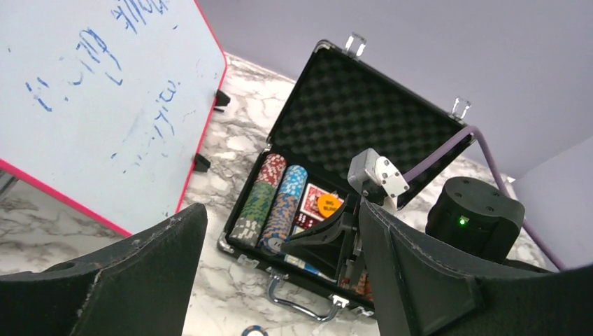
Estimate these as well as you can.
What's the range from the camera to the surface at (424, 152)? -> 0.530 m
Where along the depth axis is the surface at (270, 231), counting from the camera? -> 0.457 m
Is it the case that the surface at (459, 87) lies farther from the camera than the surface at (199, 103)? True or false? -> true
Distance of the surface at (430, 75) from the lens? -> 0.724 m
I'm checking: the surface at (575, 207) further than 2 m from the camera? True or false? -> false
